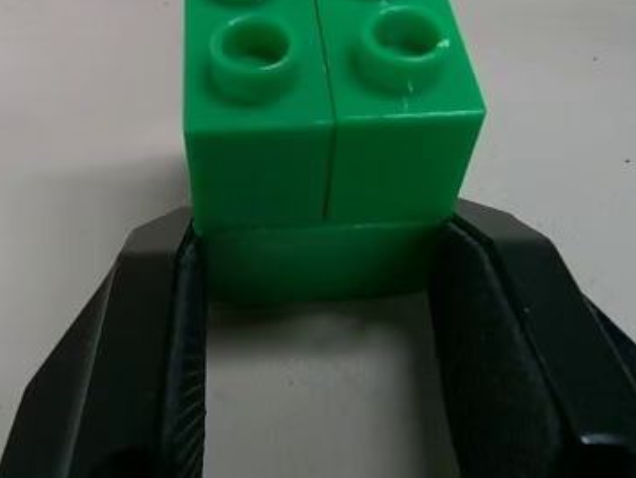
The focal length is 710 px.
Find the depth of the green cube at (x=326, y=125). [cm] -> 7.8 cm
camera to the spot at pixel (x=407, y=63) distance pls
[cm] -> 7.8 cm
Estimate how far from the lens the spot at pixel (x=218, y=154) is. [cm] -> 8.0 cm
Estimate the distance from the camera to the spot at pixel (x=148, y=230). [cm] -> 9.4 cm
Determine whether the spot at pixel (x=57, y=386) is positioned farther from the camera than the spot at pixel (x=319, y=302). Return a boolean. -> False
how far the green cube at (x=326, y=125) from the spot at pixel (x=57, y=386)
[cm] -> 4.0 cm
